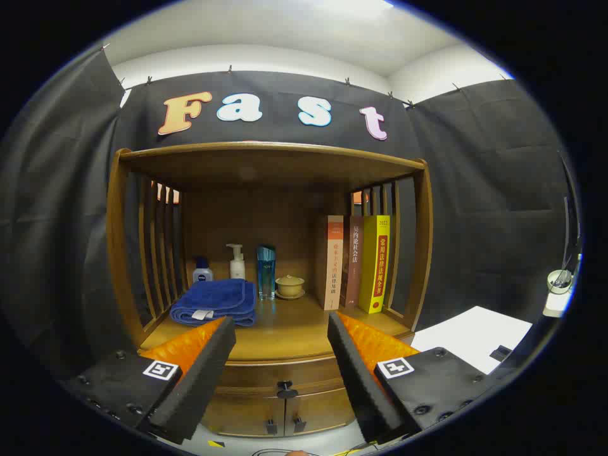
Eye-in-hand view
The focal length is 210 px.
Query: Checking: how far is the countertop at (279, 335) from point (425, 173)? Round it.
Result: ~49 centimeters
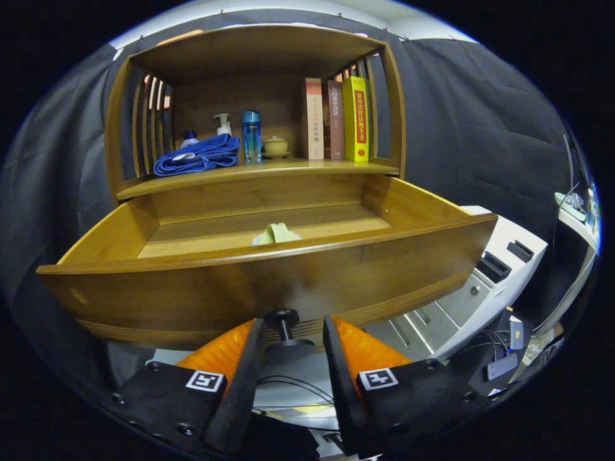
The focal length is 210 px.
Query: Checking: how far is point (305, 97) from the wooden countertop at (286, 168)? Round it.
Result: ~32 centimeters
